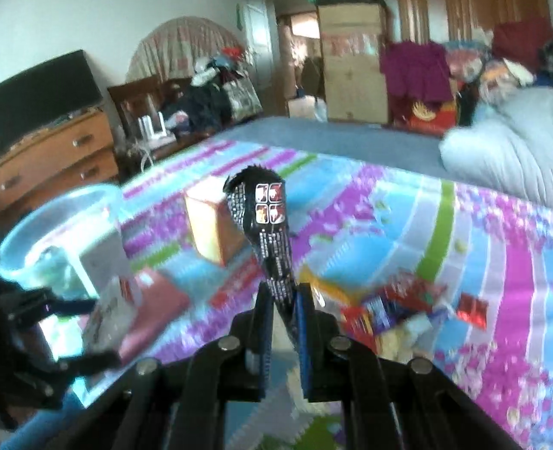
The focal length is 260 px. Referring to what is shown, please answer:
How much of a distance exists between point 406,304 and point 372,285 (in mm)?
81

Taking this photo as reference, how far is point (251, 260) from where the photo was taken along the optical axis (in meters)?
0.477

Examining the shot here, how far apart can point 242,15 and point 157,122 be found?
133.0 centimetres

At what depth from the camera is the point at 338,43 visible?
1.418m

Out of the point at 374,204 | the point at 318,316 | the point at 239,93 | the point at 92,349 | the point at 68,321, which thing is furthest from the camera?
the point at 239,93

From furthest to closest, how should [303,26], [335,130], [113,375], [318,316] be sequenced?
1. [303,26]
2. [335,130]
3. [113,375]
4. [318,316]

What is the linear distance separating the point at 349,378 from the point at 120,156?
5.626 feet

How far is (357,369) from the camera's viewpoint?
67mm

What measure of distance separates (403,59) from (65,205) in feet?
5.888

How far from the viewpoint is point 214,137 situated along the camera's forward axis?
119.8 cm

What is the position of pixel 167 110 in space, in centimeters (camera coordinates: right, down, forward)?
(-82.2, -86.6, 173.9)

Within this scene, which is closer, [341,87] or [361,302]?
[361,302]

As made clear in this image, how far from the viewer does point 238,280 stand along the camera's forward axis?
0.437 m

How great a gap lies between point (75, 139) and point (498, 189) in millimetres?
1744

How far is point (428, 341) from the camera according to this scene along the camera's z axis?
302mm

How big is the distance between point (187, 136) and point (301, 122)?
89.0 centimetres

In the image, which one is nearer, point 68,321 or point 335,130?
point 68,321

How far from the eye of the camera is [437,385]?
5.6 centimetres

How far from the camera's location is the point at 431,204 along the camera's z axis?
583 millimetres

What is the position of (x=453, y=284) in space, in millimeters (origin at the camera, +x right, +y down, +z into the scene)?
(310, 103, 378)

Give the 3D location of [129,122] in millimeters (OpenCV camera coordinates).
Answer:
(-1032, -718, 1544)

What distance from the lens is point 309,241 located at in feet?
1.685

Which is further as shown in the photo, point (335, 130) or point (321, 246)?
point (335, 130)
